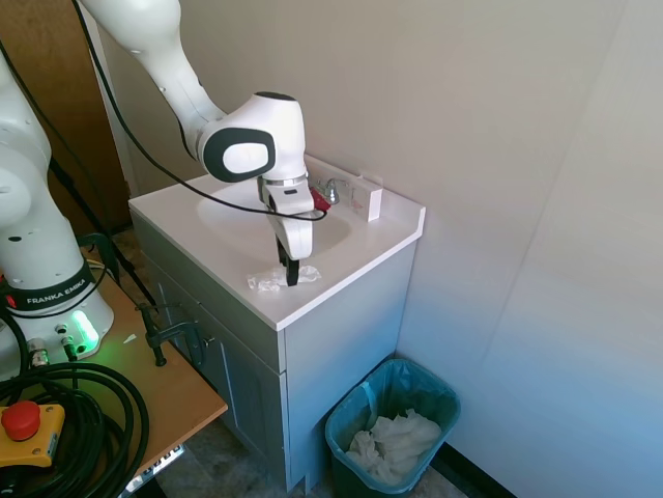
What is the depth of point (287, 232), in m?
0.662
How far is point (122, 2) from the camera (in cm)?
46.6
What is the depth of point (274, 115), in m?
0.624
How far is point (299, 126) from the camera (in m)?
0.654
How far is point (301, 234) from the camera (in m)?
0.671
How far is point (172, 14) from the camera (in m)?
0.507
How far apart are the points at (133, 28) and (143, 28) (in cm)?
1.2
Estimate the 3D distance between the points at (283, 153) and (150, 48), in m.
0.227
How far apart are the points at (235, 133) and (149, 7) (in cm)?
17.9
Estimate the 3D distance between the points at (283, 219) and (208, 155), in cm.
14.9
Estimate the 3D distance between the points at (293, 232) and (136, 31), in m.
0.340
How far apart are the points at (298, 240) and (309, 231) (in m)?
0.022
